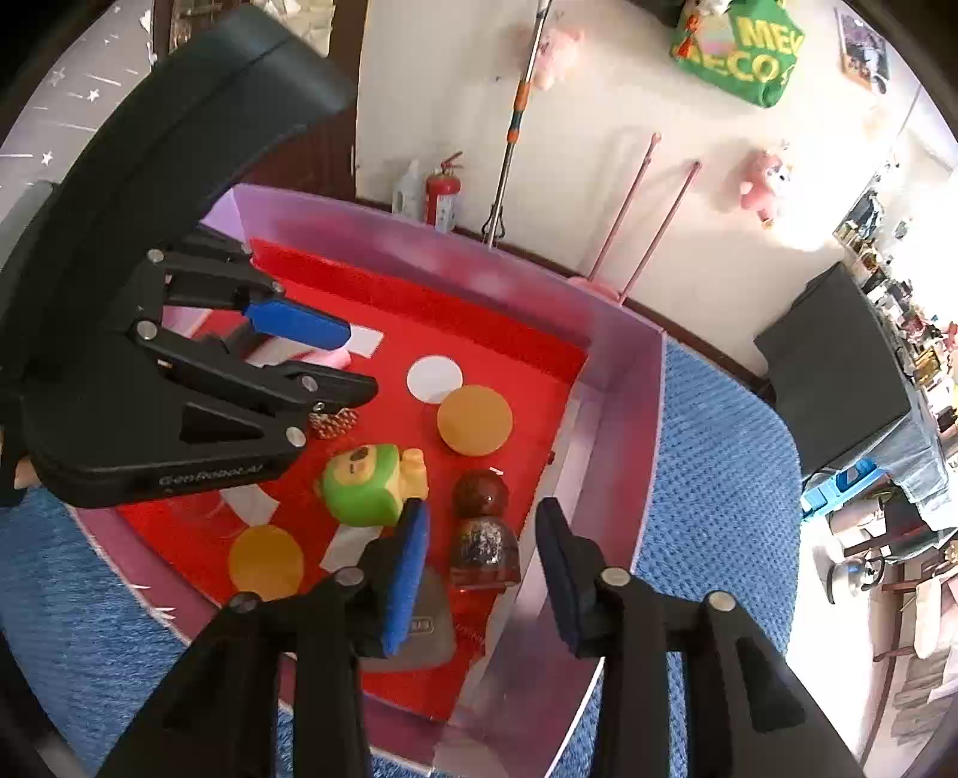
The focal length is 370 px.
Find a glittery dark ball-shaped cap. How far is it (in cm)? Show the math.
Location: (480, 492)
Endpoints: (452, 494), (508, 494)
Span in the image = 508 - 452 = 56 px
Physical span ~ 2.5 cm
Distance from the camera = focal length * physical span / span in the image = 370 * 2.5 / 56 = 16.5 cm
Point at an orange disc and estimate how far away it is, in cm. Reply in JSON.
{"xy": [264, 555], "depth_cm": 13.4}
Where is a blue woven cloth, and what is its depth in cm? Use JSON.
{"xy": [723, 511], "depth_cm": 20.7}
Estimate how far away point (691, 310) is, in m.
1.199
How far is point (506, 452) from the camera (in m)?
0.195
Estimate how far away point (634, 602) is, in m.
0.066
